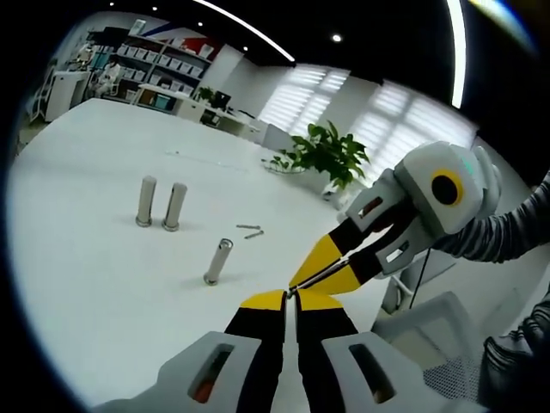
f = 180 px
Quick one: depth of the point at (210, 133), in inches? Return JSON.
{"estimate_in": 33}
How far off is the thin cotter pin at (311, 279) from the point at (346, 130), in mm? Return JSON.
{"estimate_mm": 2935}
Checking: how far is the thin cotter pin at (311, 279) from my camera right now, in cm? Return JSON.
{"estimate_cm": 13}
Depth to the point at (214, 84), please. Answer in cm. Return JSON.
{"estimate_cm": 395}
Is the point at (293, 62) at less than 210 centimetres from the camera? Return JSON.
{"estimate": false}
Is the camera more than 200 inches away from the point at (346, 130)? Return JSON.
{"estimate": false}
